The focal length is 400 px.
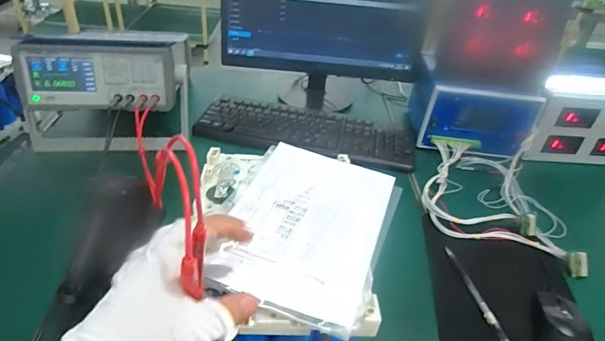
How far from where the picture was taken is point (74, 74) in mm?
630

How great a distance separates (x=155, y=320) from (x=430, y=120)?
0.648m

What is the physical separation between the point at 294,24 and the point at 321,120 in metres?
0.210

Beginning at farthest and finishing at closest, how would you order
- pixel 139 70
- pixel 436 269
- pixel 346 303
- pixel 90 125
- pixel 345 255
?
pixel 90 125, pixel 139 70, pixel 436 269, pixel 345 255, pixel 346 303

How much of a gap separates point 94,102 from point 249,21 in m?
0.351

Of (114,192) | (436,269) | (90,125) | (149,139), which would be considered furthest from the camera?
(90,125)

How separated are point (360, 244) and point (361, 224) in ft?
0.092

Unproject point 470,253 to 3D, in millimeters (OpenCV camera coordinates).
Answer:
(252, 125, 597)

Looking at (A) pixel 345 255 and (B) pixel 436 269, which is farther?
(B) pixel 436 269

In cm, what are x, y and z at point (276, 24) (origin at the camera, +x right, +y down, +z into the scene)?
(-5.4, -30.7, 82.8)

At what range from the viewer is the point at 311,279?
0.345 m

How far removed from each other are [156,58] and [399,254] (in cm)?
49.0

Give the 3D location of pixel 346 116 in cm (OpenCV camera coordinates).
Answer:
(9.4, -11.6, 84.3)

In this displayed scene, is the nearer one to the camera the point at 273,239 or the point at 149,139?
the point at 273,239

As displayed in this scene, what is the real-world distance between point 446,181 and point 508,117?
174 millimetres

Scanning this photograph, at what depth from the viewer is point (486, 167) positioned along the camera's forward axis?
2.516ft

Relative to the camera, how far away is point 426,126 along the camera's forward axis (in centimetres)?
77.8

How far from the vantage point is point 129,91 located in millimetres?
654

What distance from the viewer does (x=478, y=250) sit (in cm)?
60.2

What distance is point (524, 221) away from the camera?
63.1 centimetres

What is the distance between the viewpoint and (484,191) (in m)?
0.718

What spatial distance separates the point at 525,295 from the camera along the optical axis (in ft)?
1.801

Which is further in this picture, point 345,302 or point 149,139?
point 149,139
